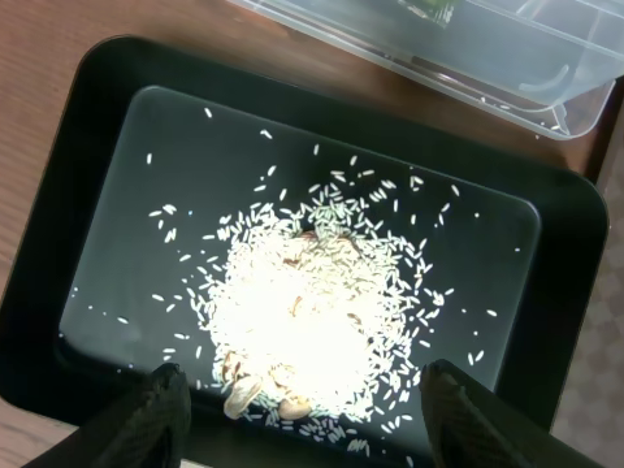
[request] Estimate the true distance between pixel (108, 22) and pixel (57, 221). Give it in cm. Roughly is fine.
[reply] Approximately 12 centimetres.
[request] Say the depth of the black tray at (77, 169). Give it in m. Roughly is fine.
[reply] 0.21 metres.
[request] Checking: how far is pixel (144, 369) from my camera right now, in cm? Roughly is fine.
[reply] Somewhere near 23 centimetres.
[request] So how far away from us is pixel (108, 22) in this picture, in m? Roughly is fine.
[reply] Its depth is about 0.24 metres.
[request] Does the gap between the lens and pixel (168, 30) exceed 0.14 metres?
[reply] Yes.
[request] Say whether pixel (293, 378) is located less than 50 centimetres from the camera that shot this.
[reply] Yes.
